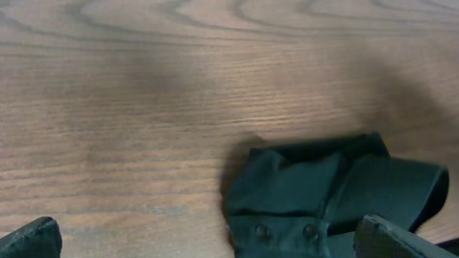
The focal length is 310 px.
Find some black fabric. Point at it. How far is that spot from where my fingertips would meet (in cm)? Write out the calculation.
Where the fingertips would meet: pixel (206, 232), depth ≈ 9.5 cm
Black fabric: pixel (308, 187), depth ≈ 31.8 cm
Forward = object depth - fingertip depth = 31.8 - 9.5 = 22.3 cm
Right of the fingertips ≈ 10.1 cm
Down from the fingertips ≈ 3.3 cm
Total distance = √(forward² + right² + down²) = √(22.3² + 10.1² + 3.3²) = 24.7 cm
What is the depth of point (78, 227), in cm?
29.2
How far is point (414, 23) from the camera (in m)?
0.504
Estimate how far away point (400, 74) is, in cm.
45.8
